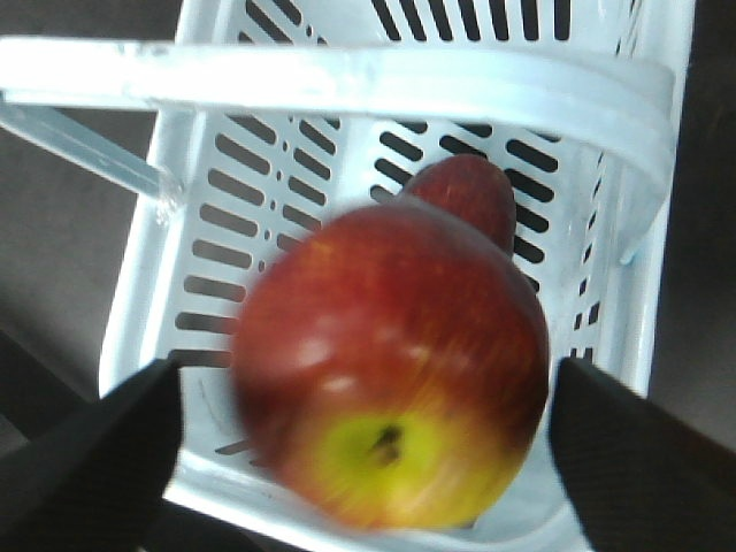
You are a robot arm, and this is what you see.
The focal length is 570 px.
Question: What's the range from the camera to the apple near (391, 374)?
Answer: 10.4 cm

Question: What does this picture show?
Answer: A red and yellow apple is near the dark gripper fingers above a white slotted plastic basket that has a smaller dark red item in it.

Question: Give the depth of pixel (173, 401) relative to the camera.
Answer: 11.4 cm

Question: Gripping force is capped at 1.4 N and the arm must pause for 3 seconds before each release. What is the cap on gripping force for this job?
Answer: The gripping force is capped at 1.4 N.

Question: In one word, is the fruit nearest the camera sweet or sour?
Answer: Unknown

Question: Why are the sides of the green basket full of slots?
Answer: The basket is white, not green.

